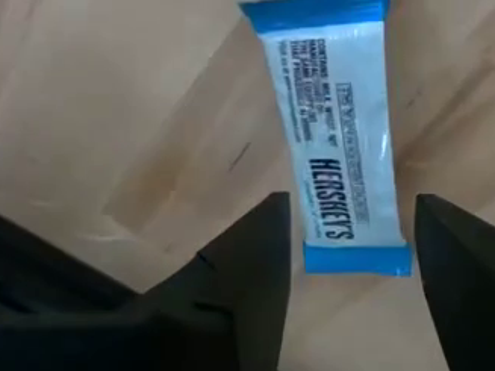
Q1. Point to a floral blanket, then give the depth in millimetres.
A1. not in this picture

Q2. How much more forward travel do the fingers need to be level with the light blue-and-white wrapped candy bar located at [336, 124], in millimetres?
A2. 17

